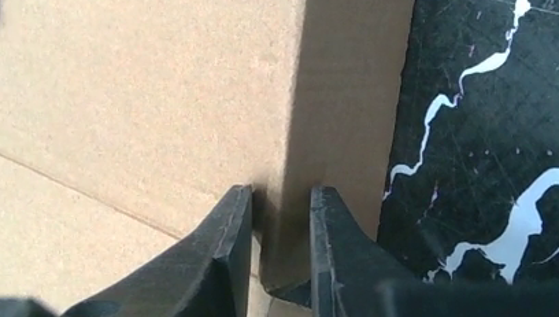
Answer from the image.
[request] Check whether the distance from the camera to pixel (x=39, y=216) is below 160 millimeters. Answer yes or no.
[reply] No.
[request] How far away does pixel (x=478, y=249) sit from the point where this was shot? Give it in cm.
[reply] I'd estimate 15.7 centimeters.
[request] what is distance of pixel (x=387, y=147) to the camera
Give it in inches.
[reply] That's 6.8 inches.
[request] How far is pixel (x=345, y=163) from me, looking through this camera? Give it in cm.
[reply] Roughly 15.9 centimeters from the viewpoint.
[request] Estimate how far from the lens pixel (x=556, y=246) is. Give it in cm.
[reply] Close to 14.0 centimeters.
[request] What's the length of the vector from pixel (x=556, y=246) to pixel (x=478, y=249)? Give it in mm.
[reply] 22 millimeters
